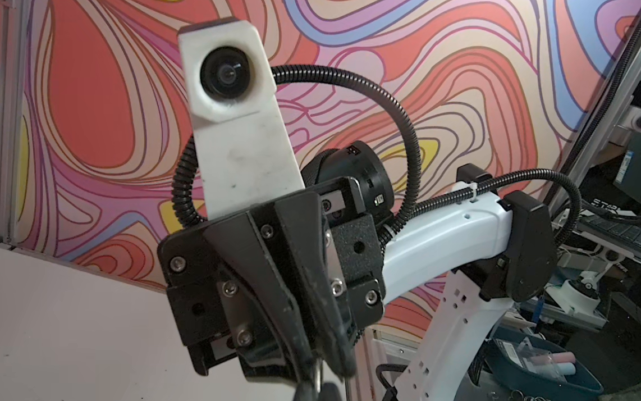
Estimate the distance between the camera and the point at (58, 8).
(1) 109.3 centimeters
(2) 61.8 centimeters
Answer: (2)
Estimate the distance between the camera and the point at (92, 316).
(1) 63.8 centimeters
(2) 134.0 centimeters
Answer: (1)
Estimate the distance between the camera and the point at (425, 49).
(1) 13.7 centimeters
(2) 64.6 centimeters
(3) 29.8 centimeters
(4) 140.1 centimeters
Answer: (2)
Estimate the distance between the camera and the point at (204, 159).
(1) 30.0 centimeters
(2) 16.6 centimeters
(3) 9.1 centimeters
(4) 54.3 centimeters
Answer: (2)
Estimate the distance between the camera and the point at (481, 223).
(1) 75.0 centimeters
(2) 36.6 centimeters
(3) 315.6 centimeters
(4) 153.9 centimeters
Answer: (2)
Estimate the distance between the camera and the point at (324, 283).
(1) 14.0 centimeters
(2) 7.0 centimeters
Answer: (1)
